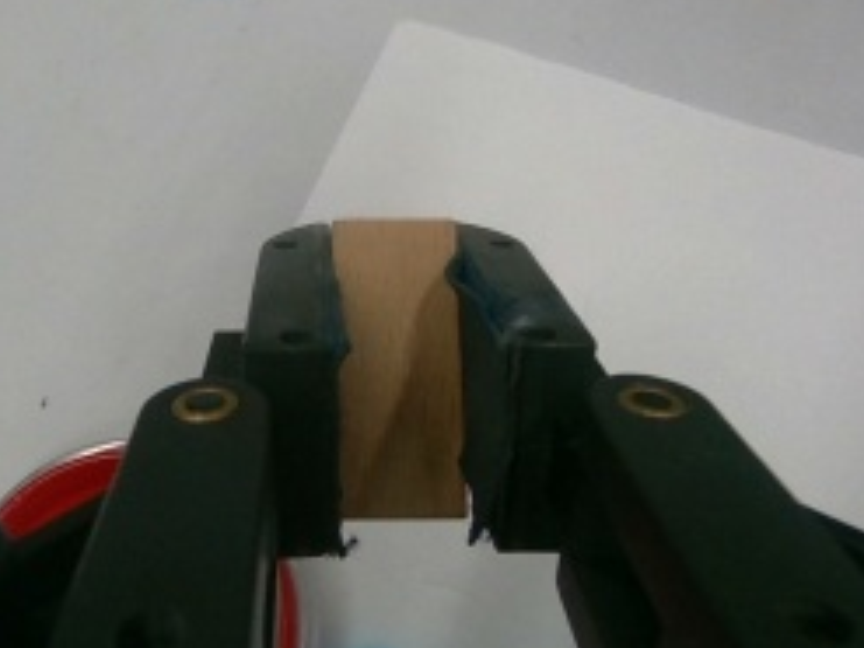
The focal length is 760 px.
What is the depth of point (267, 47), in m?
0.211
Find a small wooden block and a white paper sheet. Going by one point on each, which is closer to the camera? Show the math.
Small wooden block: pixel (400, 362), depth: about 10.0 cm
White paper sheet: pixel (694, 253), depth: about 18.2 cm
Comparison: 10.0 < 18.2
Answer: small wooden block
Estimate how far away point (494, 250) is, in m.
0.099
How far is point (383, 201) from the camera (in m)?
0.194
